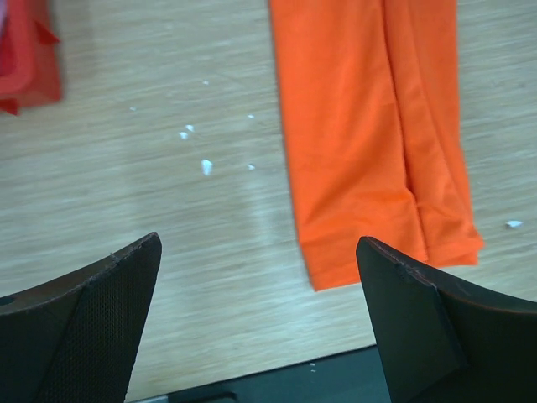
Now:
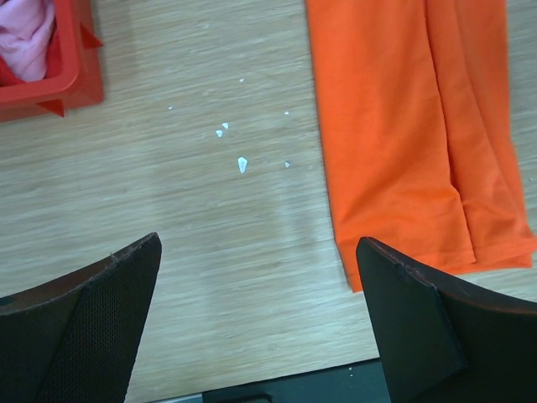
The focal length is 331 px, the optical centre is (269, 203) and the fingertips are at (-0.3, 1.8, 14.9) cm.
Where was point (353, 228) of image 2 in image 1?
[315, 229]
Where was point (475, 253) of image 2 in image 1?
[427, 252]
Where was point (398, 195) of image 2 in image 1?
[357, 197]
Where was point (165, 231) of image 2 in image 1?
[128, 233]
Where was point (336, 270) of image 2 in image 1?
[298, 270]
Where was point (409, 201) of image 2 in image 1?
[368, 203]
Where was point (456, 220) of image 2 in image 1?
[411, 221]
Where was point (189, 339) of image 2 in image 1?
[153, 341]
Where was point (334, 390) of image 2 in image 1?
[297, 386]
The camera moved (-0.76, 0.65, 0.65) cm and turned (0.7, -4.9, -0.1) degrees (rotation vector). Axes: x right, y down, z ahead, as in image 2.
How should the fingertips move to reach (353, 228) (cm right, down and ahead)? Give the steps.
Match in image 1: (315, 229)
Lens distortion: small
Without the rotation = (315, 229) rotated by (-0.7, 4.9, 0.1) degrees = (344, 234)
Disparity in x = 344 − 353 = -9 px, too small to triangulate
Depth by eye ≈ 33.1 cm
Right of the camera = (x − centre x) × depth / focal length = (353 − 269) × 33.1 / 331 = 8.4 cm
Down from the camera = (y − centre y) × depth / focal length = (228 − 203) × 33.1 / 331 = 2.5 cm
Offset = (right, down, depth) − fingertips = (8.4, 2.5, 33.1) − (-0.3, 1.8, 14.9) = (8.7, 0.7, 18.2) cm
Would the fingertips close on that exact spot? no
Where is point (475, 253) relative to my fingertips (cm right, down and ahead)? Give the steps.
Match in image 1: (427, 252)
Lens distortion: small, but the point shifts too little to triangulate reliably
Depth by eye ≈ 31.7 cm
Right of the camera ≈ 20.0 cm
Down from the camera ≈ 4.8 cm
Offset = (right, down, depth) − fingertips = (20.0, 4.8, 31.7) − (-0.3, 1.8, 14.9) = (20.3, 3.0, 16.8) cm
Would the fingertips close on that exact spot? no
